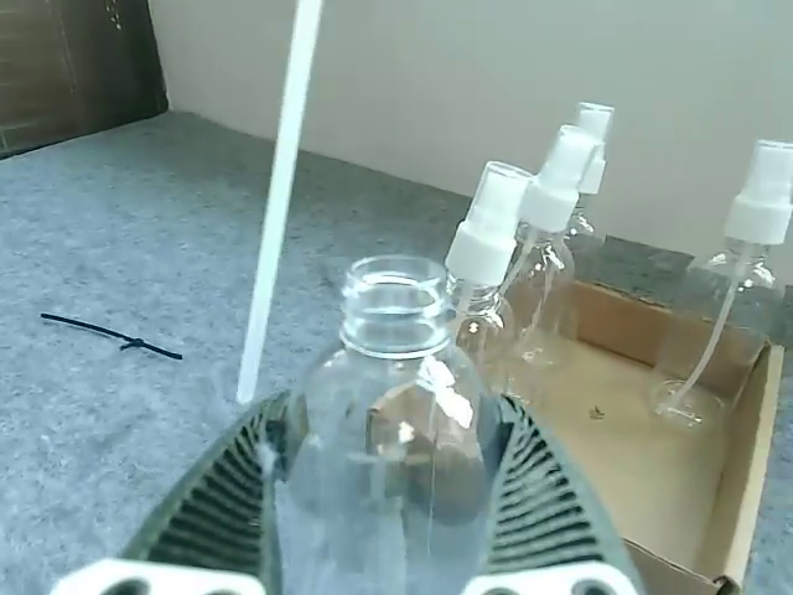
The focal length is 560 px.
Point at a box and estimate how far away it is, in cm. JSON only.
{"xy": [682, 495], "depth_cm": 25.6}
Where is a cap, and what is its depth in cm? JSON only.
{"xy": [483, 244], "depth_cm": 19.6}
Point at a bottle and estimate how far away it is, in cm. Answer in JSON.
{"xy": [731, 294], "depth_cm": 25.1}
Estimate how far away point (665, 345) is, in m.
0.31
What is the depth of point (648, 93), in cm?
41.0
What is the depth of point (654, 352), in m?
0.32
